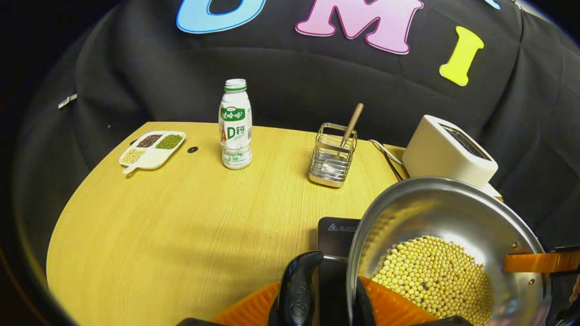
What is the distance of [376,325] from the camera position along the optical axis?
5.9cm

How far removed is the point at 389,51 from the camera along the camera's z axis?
49.7 centimetres

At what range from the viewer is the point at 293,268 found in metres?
0.12

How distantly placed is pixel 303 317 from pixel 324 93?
61.9 centimetres

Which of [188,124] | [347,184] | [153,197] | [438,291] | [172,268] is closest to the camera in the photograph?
[438,291]

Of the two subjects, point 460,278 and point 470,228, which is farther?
point 470,228

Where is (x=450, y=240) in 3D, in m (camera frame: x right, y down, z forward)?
(0.216, 0.116, 0.197)

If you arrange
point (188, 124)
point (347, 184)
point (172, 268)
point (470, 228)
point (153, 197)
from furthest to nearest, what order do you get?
point (188, 124), point (347, 184), point (153, 197), point (172, 268), point (470, 228)

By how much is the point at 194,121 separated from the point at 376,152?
1.962 ft

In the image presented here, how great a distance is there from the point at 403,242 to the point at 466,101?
769mm

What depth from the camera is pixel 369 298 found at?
0.285 feet

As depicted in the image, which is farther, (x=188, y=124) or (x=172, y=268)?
(x=188, y=124)

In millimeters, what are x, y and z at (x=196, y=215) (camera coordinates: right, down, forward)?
(-165, 95, 319)

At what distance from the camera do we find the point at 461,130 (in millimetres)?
363

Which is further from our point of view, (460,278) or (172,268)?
(172,268)

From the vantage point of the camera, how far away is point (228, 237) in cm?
29.0

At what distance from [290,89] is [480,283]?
0.67 m

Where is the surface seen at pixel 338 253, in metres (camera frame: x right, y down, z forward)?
(0.054, 0.117, 0.211)

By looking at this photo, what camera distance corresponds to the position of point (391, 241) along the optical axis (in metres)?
0.20

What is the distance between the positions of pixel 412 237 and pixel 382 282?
0.08m

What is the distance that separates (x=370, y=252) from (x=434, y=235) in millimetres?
115

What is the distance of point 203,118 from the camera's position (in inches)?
25.09

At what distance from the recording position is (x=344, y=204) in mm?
371
